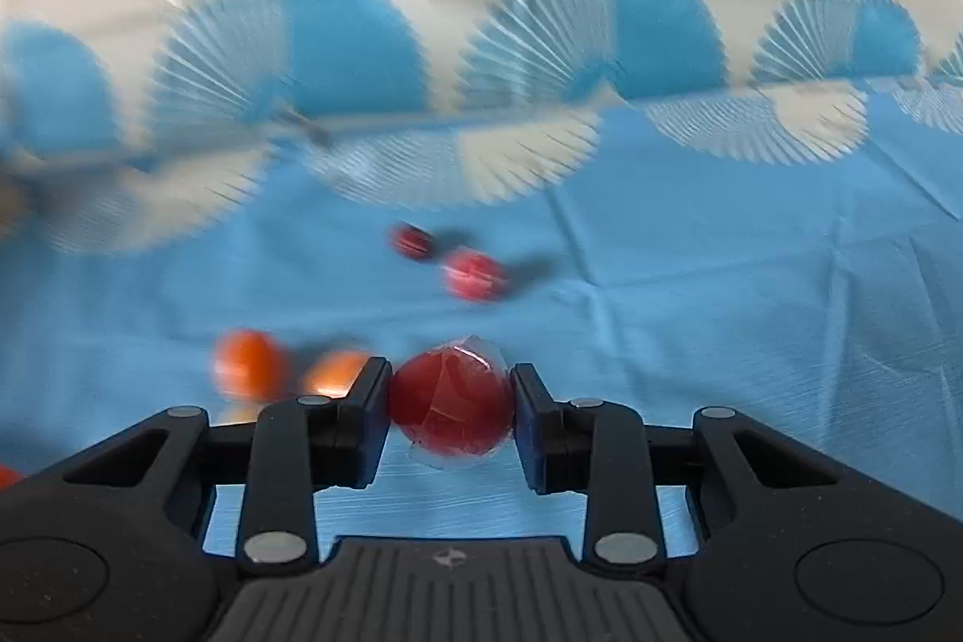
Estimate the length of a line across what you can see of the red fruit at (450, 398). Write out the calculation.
Real span ≈ 2.3 cm
Endpoints: (449, 344), (452, 456)
Span in the image = √((452 − 449)² + (456 − 344)²) = 112 px
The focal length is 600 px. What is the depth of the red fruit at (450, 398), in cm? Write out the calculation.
Distance = focal length × real span / span in the image = 600 × 2.3 / 112 = 12.3 cm
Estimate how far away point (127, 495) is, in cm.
6.3
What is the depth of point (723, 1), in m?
0.51
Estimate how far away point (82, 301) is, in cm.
38.9
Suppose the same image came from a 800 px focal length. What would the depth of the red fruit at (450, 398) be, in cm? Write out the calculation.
Distance = focal length × real span / span in the image = 800 × 2.3 / 112 = 16.4 cm
